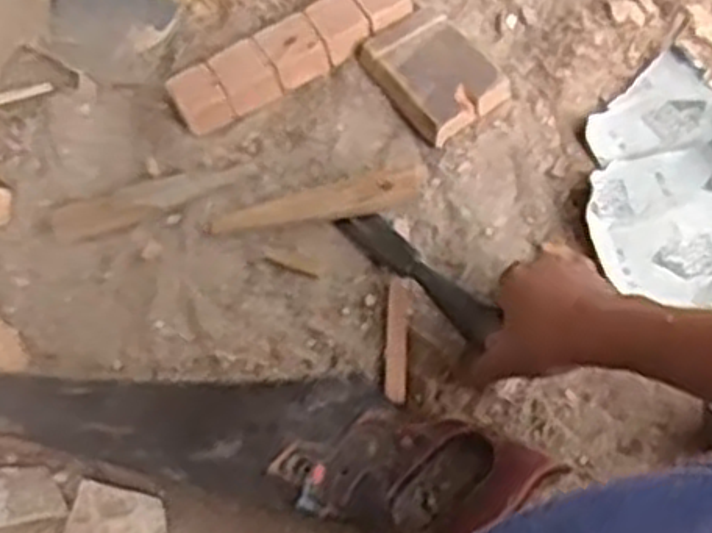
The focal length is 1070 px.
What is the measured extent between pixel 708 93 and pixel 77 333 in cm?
47.5

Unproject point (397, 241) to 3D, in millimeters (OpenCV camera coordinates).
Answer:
(29, -17, 732)

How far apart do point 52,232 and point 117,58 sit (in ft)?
0.469

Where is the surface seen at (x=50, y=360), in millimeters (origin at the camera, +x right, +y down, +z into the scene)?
(-198, 61, 711)

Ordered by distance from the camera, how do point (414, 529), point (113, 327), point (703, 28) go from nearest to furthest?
point (414, 529), point (113, 327), point (703, 28)

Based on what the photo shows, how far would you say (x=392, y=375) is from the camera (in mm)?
697

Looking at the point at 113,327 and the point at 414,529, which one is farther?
the point at 113,327

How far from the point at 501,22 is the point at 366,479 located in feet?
1.244

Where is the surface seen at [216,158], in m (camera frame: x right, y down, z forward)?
(-0.099, -0.076, 0.773)

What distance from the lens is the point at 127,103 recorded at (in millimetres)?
797

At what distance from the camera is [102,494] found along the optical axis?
2.189 feet

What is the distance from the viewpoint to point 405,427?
0.649m

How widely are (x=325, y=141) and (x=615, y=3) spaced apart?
25.0 cm

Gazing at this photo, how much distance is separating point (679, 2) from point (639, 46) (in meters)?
0.062

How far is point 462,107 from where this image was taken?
75.9 cm

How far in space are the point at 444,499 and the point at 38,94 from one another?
42.6 cm

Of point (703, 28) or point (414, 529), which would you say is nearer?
point (414, 529)

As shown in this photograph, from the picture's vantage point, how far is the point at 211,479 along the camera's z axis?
64.3 centimetres

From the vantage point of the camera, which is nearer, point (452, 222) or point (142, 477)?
point (142, 477)

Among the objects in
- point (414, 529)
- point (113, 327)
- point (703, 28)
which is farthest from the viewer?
point (703, 28)

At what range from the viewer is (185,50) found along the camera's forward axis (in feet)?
2.670

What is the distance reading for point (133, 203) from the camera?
0.770 meters

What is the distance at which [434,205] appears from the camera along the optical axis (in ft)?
2.457
